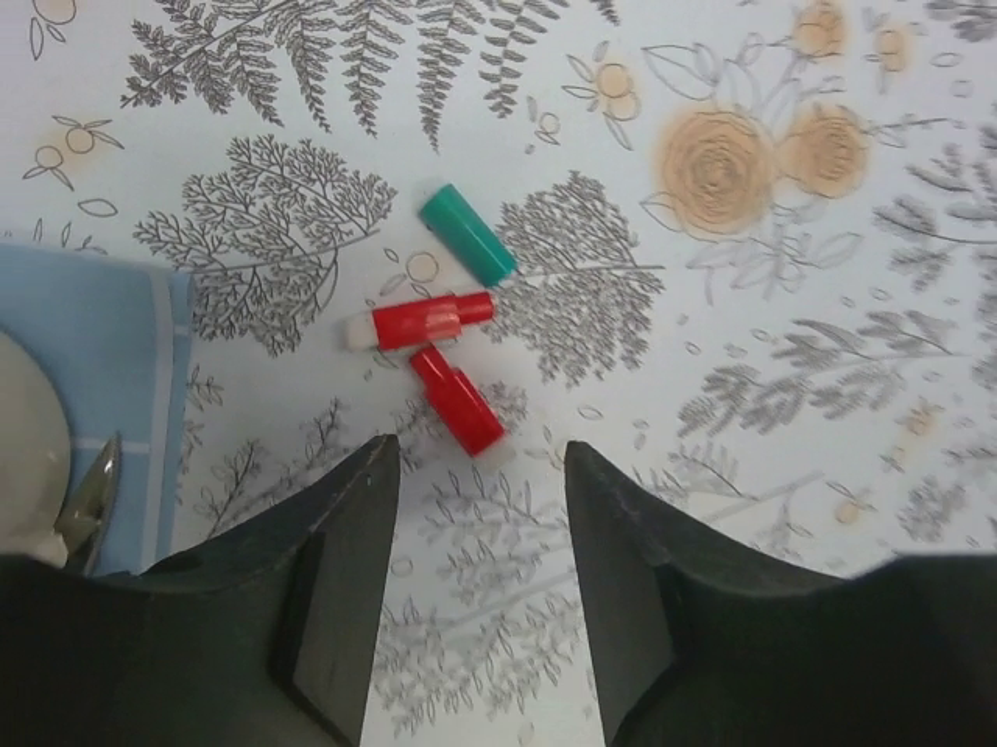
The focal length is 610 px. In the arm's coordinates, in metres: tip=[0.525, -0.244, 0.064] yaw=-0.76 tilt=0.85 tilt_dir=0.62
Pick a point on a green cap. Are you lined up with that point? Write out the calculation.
Green cap: pixel (452, 218)
Spot straight below the gripper: (461, 436)
Offset right in the picture ≈ -0.003 m
Offset up in the picture ≈ 0.062 m
Picture right, in the arm's axes = (cos(yaw), sin(yaw)) = (cos(-0.76), sin(-0.76)) = (0.725, -0.689)
Picture up, in the arm's axes = (-sin(yaw), cos(yaw)) = (0.689, 0.725)
Move = offset right × picture right + offset up × picture up = -0.003 × (0.725, -0.689) + 0.062 × (0.689, 0.725) = (0.041, 0.047) m
Goal = tip + move = (0.525, -0.244) + (0.041, 0.047) = (0.566, -0.197) m
Distance to move = √(0.041² + 0.047²) = 0.062 m
Lined up (within 0.02 m)? 0.062 ≥ 0.02, so no
